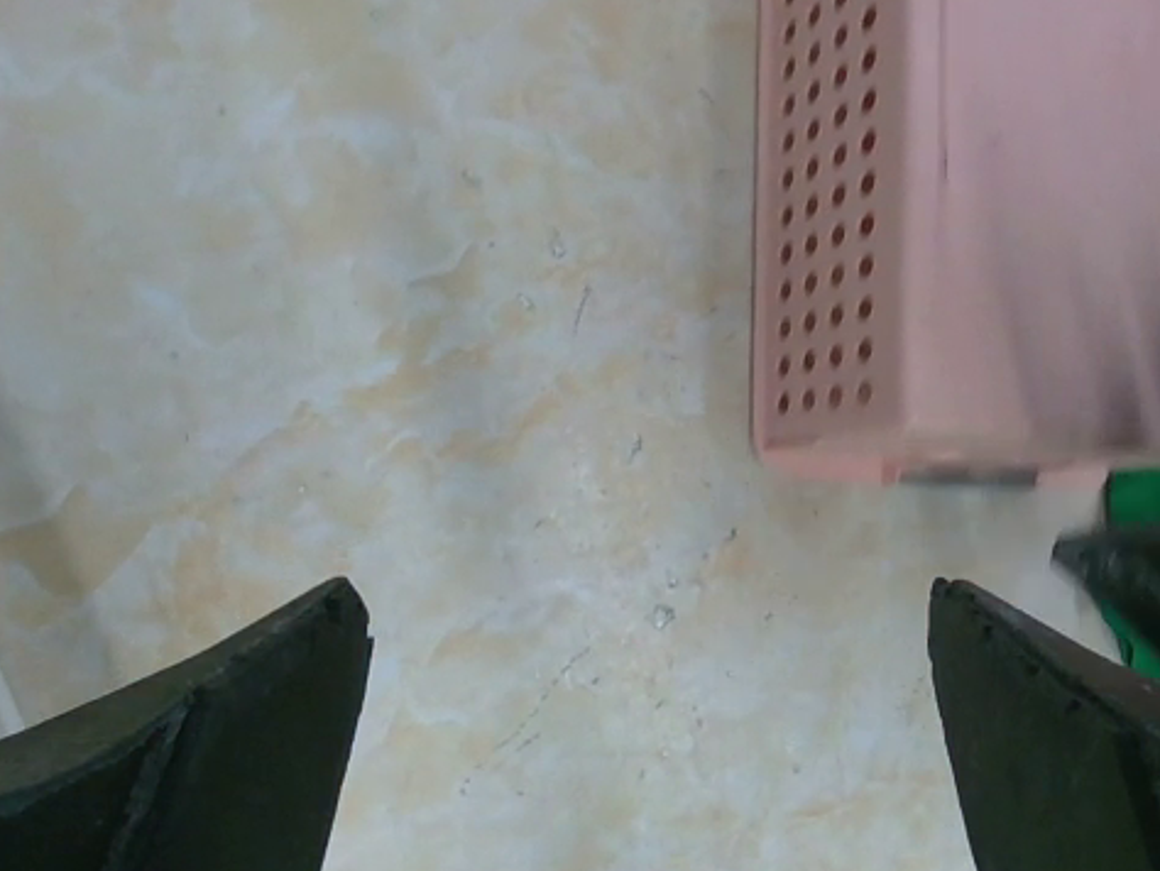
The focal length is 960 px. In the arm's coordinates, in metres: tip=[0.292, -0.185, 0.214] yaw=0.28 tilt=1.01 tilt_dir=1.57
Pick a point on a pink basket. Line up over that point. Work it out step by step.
Pink basket: pixel (1009, 103)
Where the gripper would land: (424, 581)
Gap right in the image ≈ 0.185 m
Gap up in the image ≈ 0.167 m
Image right, in the arm's axes = (cos(yaw), sin(yaw)) = (cos(0.28), sin(0.28)) = (0.961, 0.276)
Image up, in the arm's axes = (-sin(yaw), cos(yaw)) = (-0.276, 0.961)
Move = gap right × image right + gap up × image up = 0.185 × (0.961, 0.276) + 0.167 × (-0.276, 0.961) = (0.132, 0.212) m
Goal = tip + move = (0.292, -0.185) + (0.132, 0.212) = (0.424, 0.027) m
Distance to move = √(0.132² + 0.212²) = 0.250 m
Lined up before moving (within 0.02 m)? 0.250 ≥ 0.02, so no
